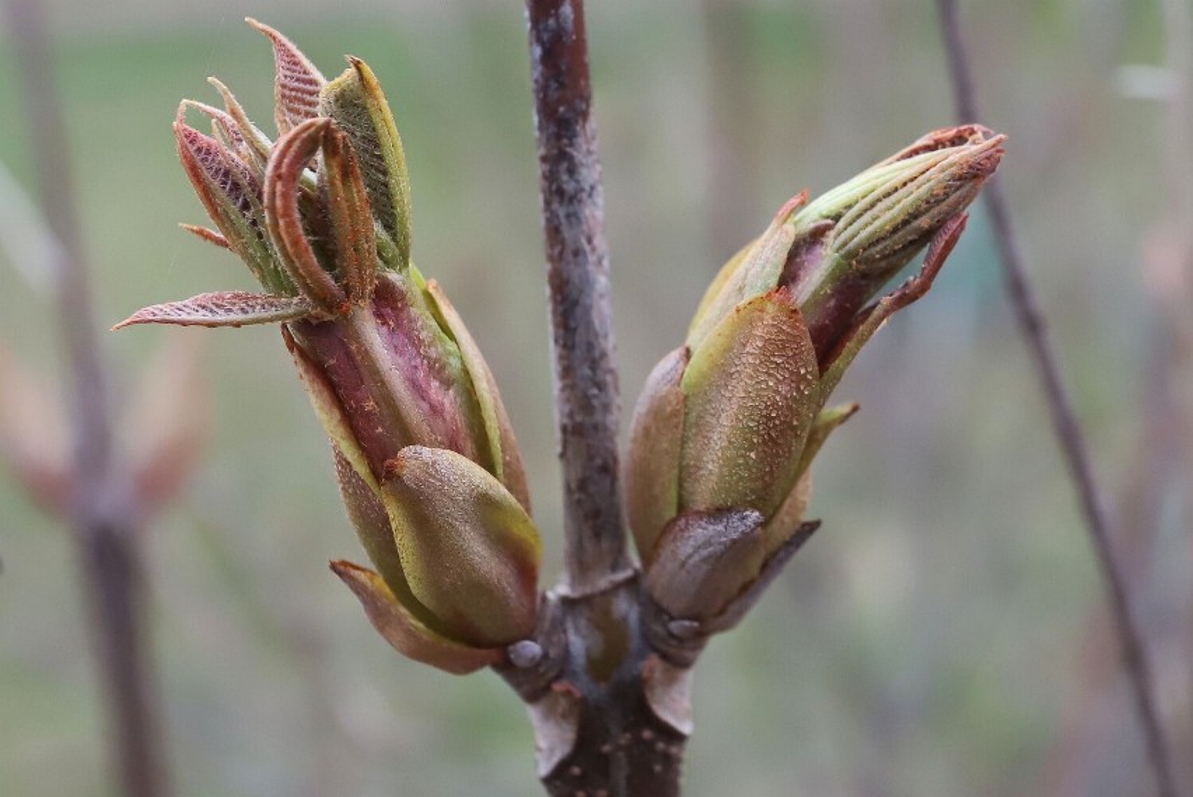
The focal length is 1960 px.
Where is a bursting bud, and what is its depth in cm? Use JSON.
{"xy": [370, 356], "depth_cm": 9.5}
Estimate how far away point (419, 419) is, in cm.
9.5
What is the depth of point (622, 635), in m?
0.10
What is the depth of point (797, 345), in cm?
9.4
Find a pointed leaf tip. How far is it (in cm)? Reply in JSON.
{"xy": [221, 310], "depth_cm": 9.1}
